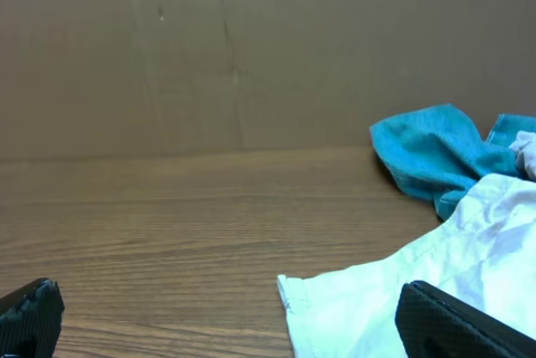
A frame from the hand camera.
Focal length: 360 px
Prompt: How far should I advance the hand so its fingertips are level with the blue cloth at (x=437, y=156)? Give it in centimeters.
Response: 33.8 centimeters.

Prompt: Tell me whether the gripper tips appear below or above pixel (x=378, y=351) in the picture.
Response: Above.

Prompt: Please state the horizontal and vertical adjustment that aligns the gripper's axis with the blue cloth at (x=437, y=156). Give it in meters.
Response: 0.253 meters right, then 0.101 meters down.

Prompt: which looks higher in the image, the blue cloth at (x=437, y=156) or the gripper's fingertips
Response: The blue cloth at (x=437, y=156).

